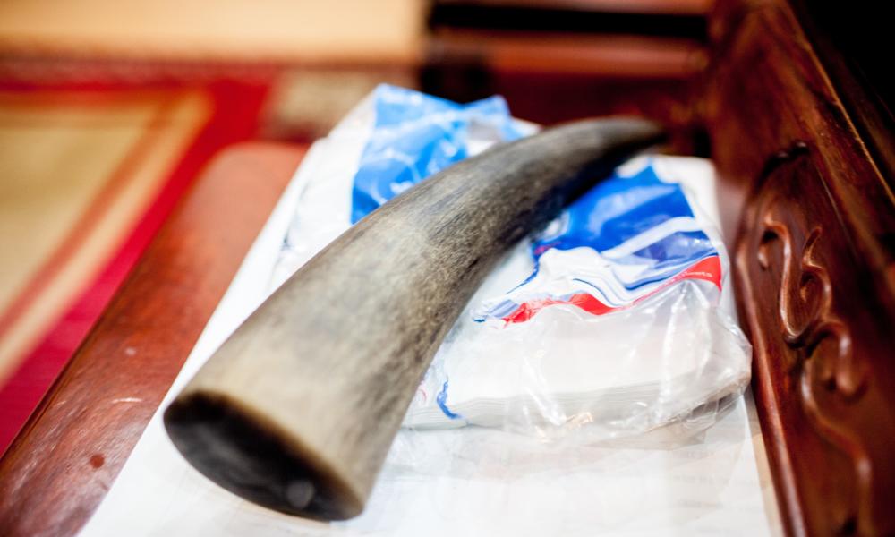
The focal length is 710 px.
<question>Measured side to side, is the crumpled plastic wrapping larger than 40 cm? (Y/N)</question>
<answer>N</answer>
